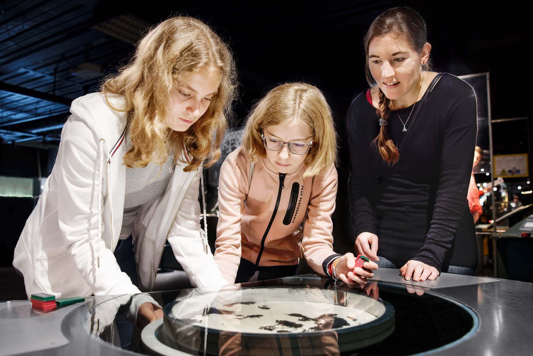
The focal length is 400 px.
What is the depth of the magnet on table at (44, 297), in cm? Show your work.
Endpoints: (30, 295), (55, 298)
Real size ≈ 4.4 cm
Apparent size = √((55 − 30)² + (298 − 295)²) = 25 px
Depth = focal length × real size / apparent size = 400 × 4.4 / 25 = 70.4 cm
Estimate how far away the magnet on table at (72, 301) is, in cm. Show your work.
Endpoints: (56, 303), (85, 298)
Real size ≈ 5.3 cm
Apparent size = √((85 − 56)² + (303 − 298)²) = 29 px
Depth = focal length × real size / apparent size = 400 × 5.3 / 29 = 73.1 cm
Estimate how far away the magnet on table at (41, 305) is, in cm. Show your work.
Endpoints: (31, 304), (56, 306)
Real size ≈ 4.3 cm
Apparent size = √((56 − 31)² + (306 − 304)²) = 25 px
Depth = focal length × real size / apparent size = 400 × 4.3 / 25 = 68.8 cm
